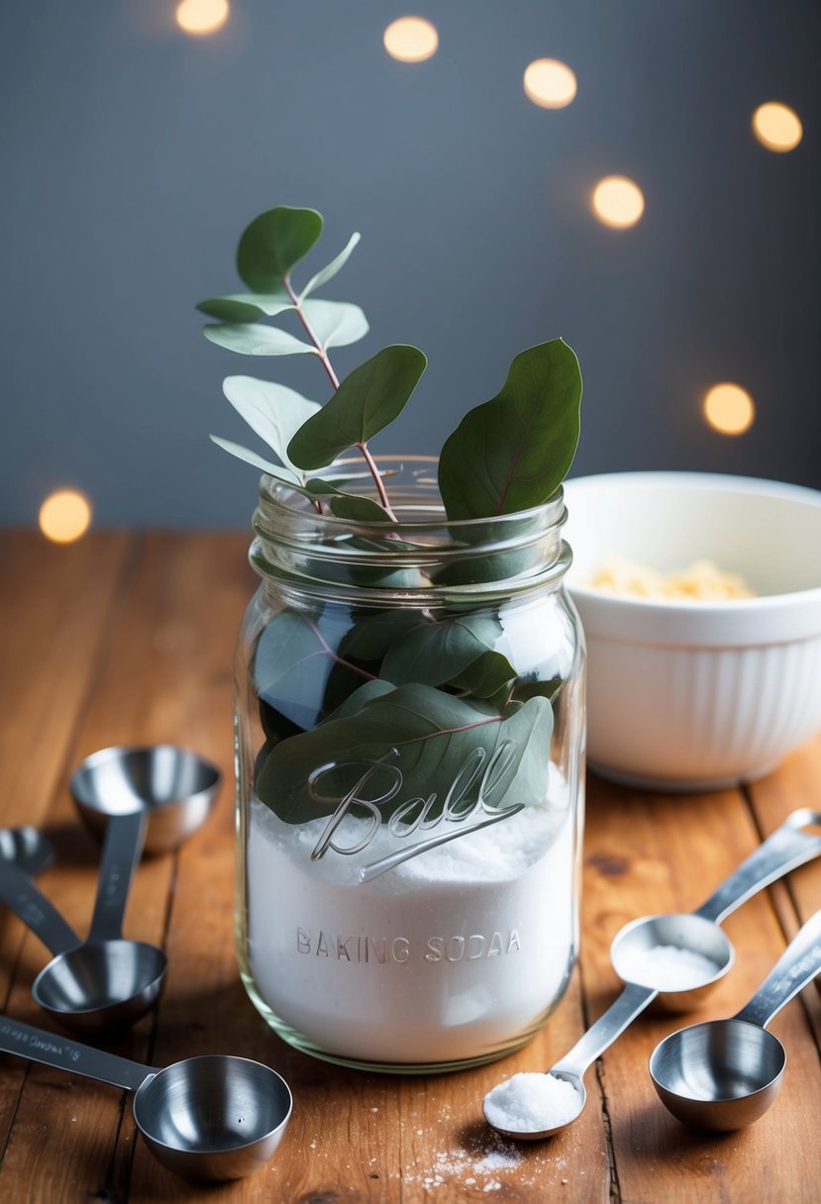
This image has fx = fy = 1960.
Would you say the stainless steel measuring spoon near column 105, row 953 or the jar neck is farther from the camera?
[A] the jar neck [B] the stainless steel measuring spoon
B
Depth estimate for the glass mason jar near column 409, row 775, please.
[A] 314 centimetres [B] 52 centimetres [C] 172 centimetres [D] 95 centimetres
B
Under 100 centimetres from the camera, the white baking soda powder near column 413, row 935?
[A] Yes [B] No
A
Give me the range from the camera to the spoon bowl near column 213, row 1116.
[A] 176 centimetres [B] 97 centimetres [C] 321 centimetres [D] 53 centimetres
D
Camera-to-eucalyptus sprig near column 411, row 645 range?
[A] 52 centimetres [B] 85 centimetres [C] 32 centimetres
A
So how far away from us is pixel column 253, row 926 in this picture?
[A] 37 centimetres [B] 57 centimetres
B
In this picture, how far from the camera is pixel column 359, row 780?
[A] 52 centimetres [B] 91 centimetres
A
